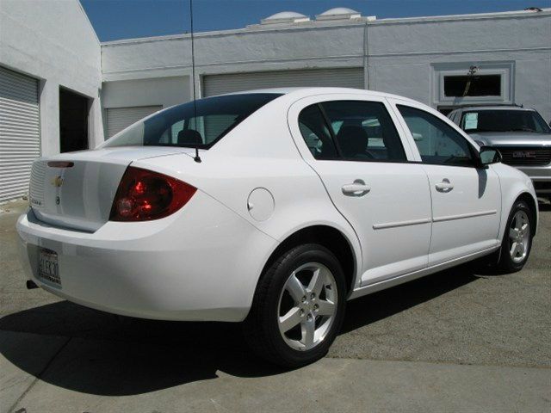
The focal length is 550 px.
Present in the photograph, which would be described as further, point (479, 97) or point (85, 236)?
point (479, 97)

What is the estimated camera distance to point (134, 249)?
252 centimetres

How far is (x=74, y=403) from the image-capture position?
9.25 feet

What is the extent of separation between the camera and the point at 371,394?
2887mm

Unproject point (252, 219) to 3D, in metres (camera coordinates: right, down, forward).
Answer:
(-0.12, 0.07, 2.79)

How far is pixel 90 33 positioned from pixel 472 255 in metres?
14.5

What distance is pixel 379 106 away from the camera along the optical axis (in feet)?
12.9

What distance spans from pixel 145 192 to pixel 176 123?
3.40 feet

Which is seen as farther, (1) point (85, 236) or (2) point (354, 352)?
(2) point (354, 352)

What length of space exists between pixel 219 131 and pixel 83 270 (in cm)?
105

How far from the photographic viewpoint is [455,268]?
560 cm

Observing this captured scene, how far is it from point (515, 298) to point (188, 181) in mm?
3203

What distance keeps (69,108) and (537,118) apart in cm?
1229

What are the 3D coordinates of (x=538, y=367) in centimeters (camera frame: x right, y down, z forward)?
(156, 95, 322)

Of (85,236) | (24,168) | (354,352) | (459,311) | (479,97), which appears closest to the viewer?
(85,236)

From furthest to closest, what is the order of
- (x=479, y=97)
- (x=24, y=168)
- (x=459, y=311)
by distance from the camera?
(x=479, y=97) → (x=24, y=168) → (x=459, y=311)

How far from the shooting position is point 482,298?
454cm

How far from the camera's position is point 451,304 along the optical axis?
439 centimetres

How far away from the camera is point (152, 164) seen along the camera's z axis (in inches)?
104

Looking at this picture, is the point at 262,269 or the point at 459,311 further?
the point at 459,311

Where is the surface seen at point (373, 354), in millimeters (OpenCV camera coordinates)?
(610, 927, 3402)

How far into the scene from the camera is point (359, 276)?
3.43 metres

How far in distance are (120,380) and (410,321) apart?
6.84ft
